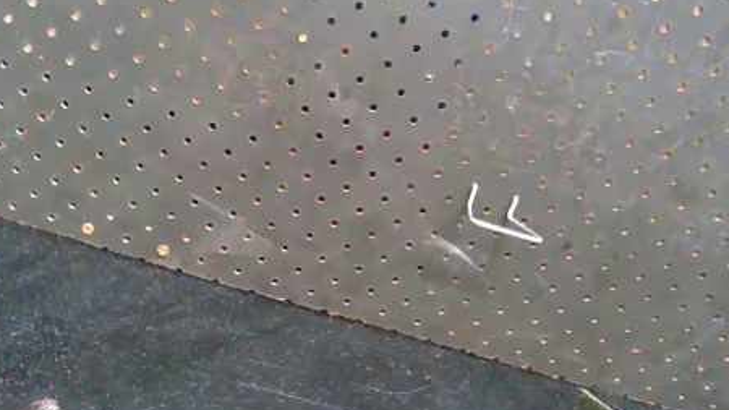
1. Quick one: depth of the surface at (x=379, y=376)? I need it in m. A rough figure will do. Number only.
0.33
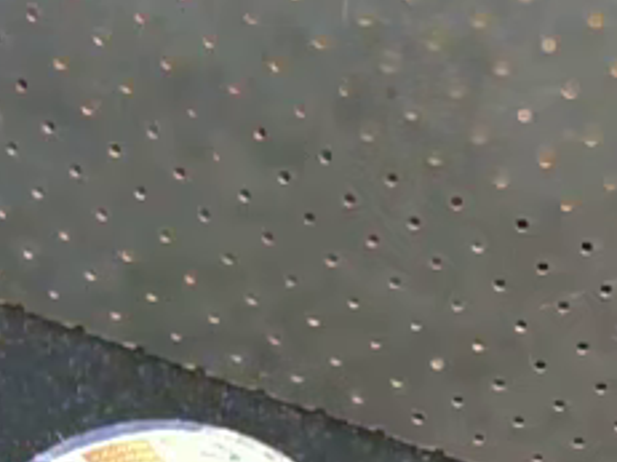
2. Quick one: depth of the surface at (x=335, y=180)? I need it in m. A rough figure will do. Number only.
0.34
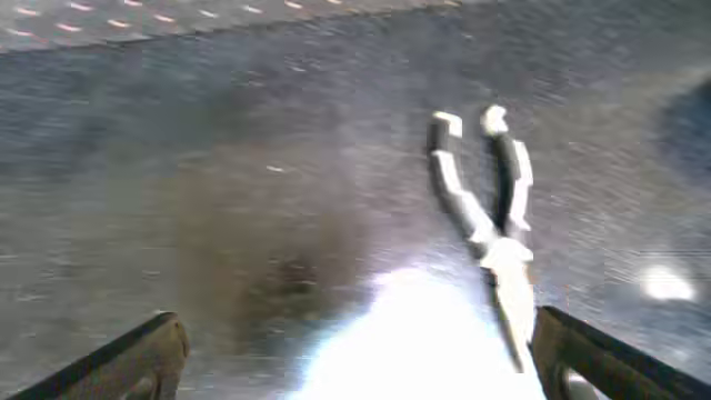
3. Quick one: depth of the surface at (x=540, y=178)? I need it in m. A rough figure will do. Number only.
0.24
